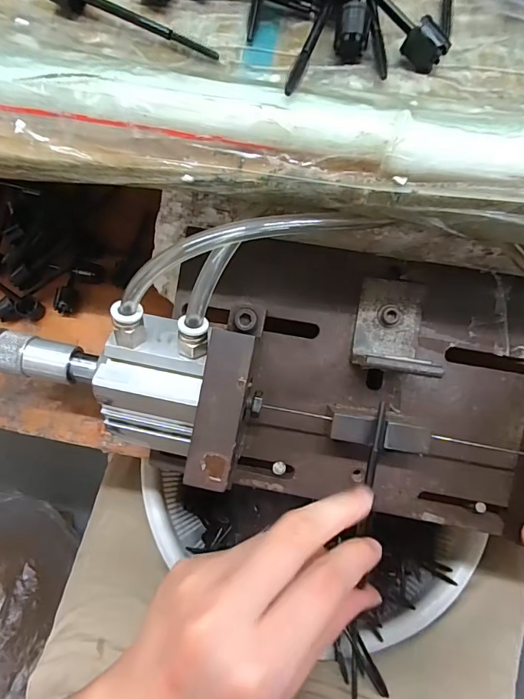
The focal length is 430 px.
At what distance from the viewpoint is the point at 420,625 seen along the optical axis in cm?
41.0

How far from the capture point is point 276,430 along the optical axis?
25.5 centimetres

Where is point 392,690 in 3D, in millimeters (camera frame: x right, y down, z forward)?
(113, 295, 373)

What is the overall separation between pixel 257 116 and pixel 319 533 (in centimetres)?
16.4

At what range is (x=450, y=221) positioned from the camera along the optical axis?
0.185m

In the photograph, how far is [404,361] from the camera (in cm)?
20.3

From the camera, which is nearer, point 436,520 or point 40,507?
point 436,520

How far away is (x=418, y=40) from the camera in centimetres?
18.1

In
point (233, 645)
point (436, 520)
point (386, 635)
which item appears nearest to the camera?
point (233, 645)

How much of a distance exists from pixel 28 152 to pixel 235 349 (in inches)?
4.86

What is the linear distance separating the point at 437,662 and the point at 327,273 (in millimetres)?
372

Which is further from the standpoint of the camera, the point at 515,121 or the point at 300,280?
the point at 300,280

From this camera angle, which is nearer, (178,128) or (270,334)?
(178,128)

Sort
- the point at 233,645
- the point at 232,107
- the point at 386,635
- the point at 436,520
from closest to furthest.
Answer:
the point at 233,645 < the point at 232,107 < the point at 436,520 < the point at 386,635

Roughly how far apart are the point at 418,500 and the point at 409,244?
0.153 meters

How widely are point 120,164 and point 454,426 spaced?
221 mm

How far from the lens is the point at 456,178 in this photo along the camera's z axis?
0.552 feet

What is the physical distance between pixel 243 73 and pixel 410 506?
0.241 m

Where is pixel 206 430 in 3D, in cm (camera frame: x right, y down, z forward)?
(-2.5, 3.6, 18.7)

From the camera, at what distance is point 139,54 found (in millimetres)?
193

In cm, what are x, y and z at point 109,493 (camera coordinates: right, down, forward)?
(-17.8, 16.7, 48.8)

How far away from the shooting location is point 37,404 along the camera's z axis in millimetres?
288

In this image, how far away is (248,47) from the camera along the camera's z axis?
0.639 ft
